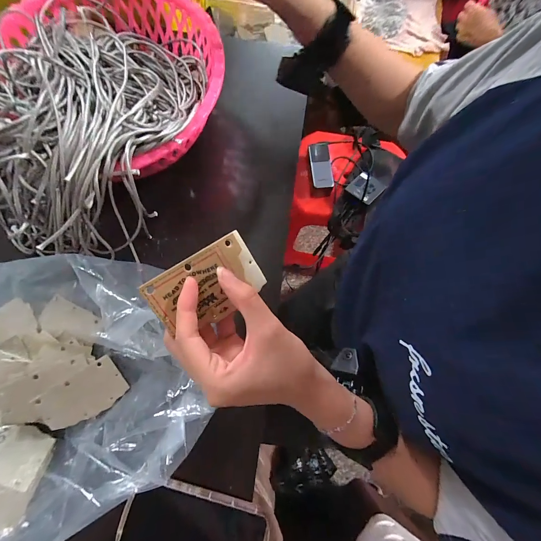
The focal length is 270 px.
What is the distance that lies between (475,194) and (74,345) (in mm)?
444

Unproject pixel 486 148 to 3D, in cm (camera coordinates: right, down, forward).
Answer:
(16.2, -9.2, 20.0)

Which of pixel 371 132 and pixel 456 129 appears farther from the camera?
pixel 371 132

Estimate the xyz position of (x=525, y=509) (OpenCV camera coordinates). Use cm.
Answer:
(14.8, 13.9, 15.4)

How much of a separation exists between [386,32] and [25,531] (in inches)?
48.27

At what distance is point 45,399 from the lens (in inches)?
11.83

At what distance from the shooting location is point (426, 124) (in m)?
0.314

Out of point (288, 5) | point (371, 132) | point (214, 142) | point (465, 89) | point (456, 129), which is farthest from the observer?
point (371, 132)

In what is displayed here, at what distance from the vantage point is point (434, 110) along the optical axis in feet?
0.981

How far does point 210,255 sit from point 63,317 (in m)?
0.273

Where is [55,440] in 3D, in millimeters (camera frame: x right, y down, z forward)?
(-249, 197, 308)

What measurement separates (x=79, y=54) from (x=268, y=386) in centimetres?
43.4

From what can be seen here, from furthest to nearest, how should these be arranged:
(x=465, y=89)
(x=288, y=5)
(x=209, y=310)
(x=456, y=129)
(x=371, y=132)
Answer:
1. (x=371, y=132)
2. (x=288, y=5)
3. (x=465, y=89)
4. (x=456, y=129)
5. (x=209, y=310)

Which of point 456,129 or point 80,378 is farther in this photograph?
point 80,378

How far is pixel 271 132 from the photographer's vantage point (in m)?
0.453

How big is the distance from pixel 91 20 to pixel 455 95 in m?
0.463

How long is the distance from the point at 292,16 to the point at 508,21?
3.101 feet

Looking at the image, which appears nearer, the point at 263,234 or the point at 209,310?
the point at 209,310

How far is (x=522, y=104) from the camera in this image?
184 millimetres

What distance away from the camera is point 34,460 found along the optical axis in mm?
298

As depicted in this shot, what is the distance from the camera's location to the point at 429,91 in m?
0.306

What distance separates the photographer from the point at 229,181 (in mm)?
409

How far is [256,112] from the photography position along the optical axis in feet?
1.541
